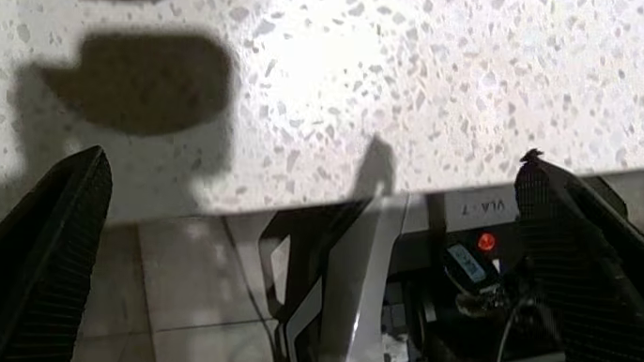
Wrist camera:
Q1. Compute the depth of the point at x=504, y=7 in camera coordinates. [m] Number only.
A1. 0.214

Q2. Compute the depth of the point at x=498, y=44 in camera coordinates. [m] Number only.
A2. 0.216

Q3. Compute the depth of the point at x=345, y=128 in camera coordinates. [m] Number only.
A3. 0.212

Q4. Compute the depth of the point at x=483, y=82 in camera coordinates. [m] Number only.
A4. 0.217

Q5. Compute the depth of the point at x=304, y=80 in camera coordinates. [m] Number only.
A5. 0.207

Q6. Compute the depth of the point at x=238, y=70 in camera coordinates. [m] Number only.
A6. 0.203

